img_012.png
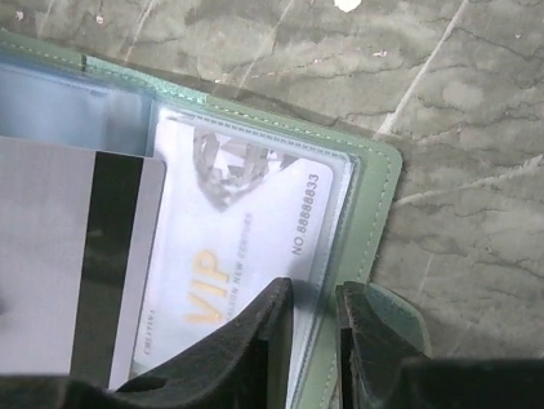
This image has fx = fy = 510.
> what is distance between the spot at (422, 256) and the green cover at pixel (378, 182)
2.5 cm
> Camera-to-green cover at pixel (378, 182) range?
14.2 cm
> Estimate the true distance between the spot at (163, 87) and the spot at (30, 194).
5.0 cm
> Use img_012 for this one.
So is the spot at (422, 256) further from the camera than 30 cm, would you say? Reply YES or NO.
NO
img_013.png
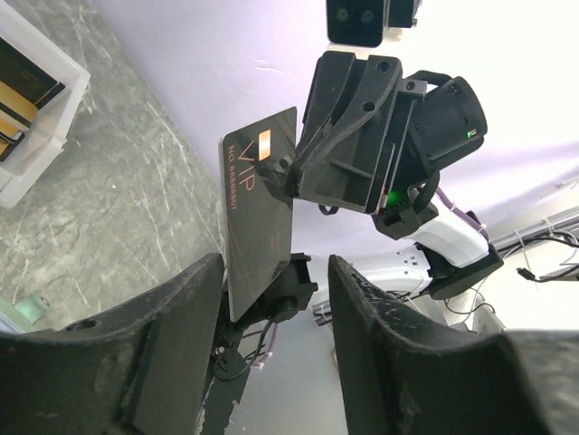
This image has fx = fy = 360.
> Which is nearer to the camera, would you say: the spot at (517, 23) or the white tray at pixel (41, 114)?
the white tray at pixel (41, 114)
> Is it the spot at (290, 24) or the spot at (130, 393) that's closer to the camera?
the spot at (130, 393)
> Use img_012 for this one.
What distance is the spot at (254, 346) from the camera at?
9.5 cm
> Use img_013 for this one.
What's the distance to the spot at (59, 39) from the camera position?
50.6 cm
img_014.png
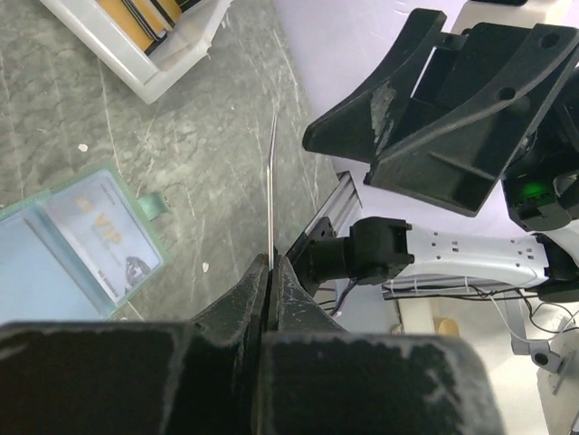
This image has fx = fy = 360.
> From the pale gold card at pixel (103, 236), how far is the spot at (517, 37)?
30.0 cm
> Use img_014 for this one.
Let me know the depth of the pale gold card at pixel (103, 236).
27.3 cm
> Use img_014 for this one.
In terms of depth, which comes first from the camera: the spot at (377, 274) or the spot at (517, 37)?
the spot at (517, 37)
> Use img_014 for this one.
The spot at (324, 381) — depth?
3.2 cm
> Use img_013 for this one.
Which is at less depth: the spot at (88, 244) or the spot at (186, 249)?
the spot at (88, 244)
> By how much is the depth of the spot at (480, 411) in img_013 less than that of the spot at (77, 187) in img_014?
21.9 cm
